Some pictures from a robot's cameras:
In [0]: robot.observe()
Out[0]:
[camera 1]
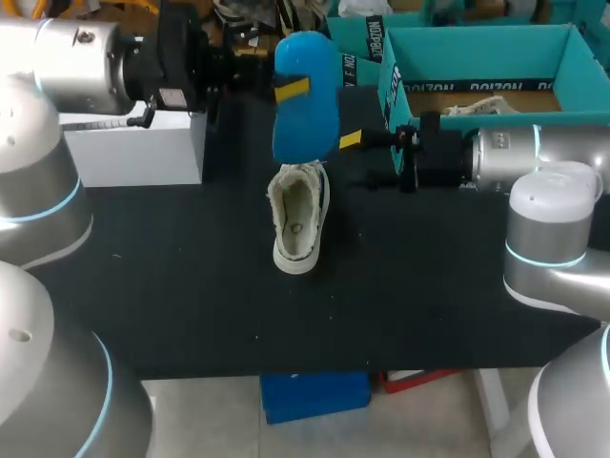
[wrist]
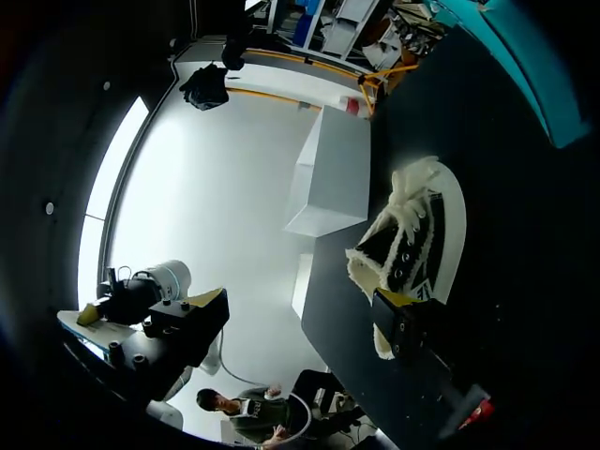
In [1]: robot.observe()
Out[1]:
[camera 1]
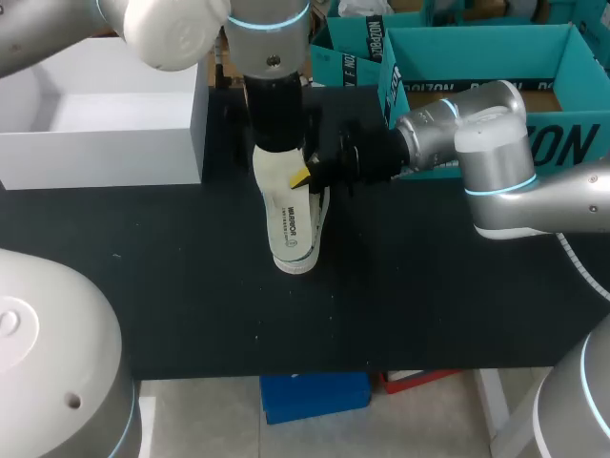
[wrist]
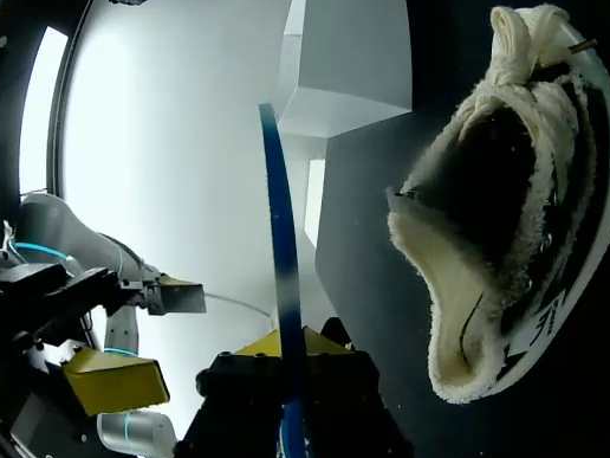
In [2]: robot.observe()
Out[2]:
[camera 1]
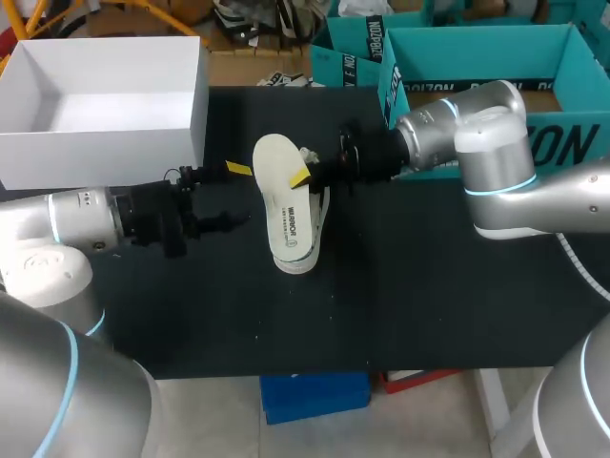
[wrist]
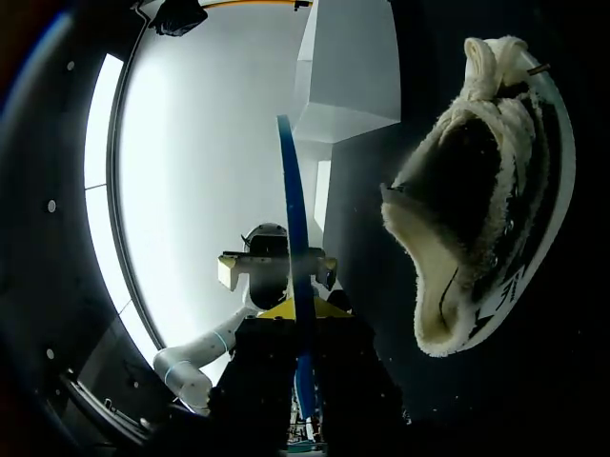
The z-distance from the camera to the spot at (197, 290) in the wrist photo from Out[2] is 1.641 meters.
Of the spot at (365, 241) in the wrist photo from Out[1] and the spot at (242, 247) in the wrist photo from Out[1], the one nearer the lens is the spot at (365, 241) in the wrist photo from Out[1].
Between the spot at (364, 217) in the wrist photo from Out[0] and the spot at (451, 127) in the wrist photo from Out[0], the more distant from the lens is the spot at (364, 217) in the wrist photo from Out[0].
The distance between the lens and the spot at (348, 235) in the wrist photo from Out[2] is 0.465 meters.
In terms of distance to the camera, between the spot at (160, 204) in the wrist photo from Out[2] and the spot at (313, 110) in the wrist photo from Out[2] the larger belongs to the spot at (160, 204) in the wrist photo from Out[2].
